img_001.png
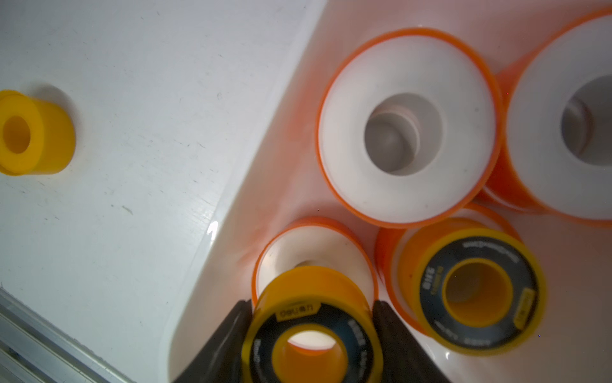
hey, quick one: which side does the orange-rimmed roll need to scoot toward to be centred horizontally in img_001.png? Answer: left
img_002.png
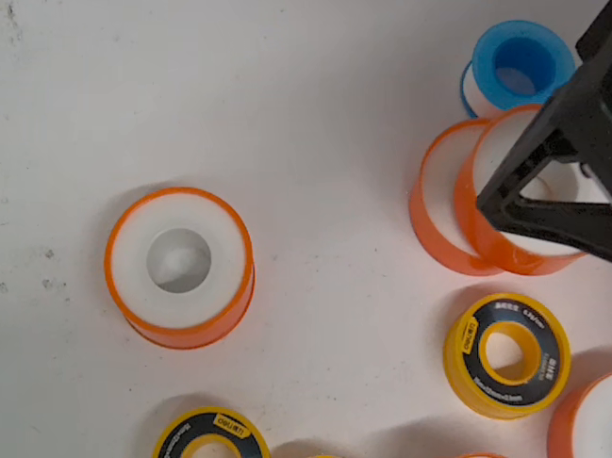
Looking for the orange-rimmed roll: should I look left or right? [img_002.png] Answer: left
